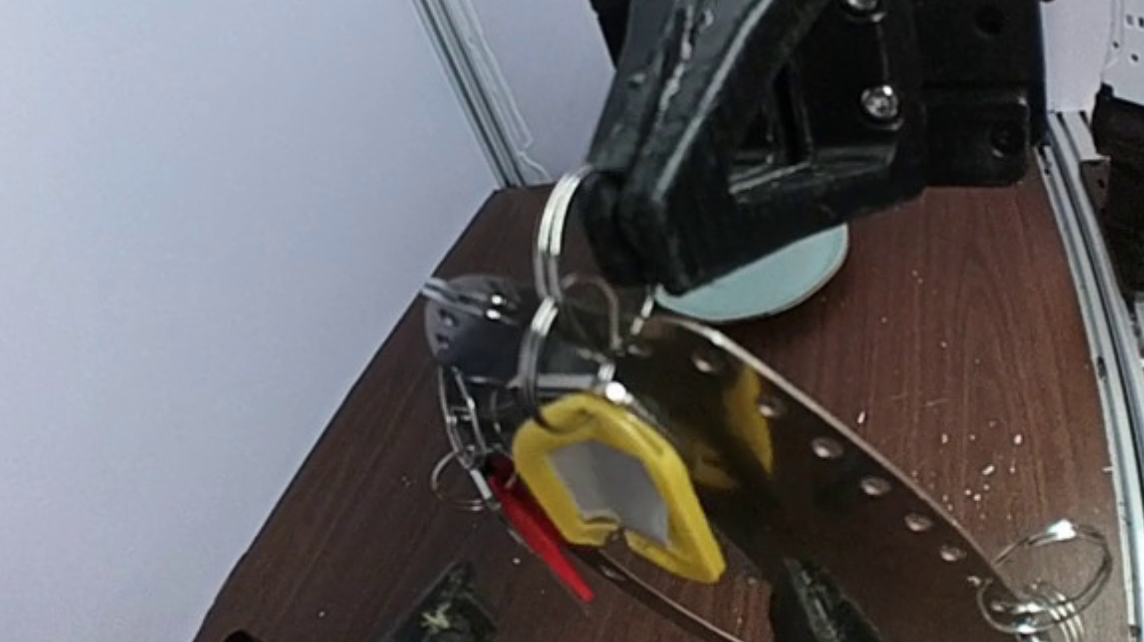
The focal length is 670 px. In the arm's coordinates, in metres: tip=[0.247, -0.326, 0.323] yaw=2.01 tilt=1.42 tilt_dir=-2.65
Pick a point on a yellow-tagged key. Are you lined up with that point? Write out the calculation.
Yellow-tagged key: pixel (600, 469)
Where the gripper would land, going straight down: (633, 591)
Offset right in the picture ≈ 0.005 m (as if seen from straight overhead; perspective puts the point's pixel left of the landing spot)
Offset up in the picture ≈ 0.003 m
Picture right, in the arm's axes = (cos(yaw), sin(yaw)) = (cos(2.01), sin(2.01)) = (-0.425, 0.905)
Picture up, in the arm's axes = (-sin(yaw), cos(yaw)) = (-0.905, -0.425)
Move = offset right * picture right + offset up * picture up = 0.005 * (-0.425, 0.905) + 0.003 * (-0.905, -0.425) = (-0.005, 0.003) m
Goal = tip + move = (0.247, -0.326) + (-0.005, 0.003) = (0.242, -0.323) m
Distance to move = sqrt((-0.005)^2 + 0.003^2) = 0.006 m
Lined up (within 0.02 m)? 0.006 < 0.02, so yes
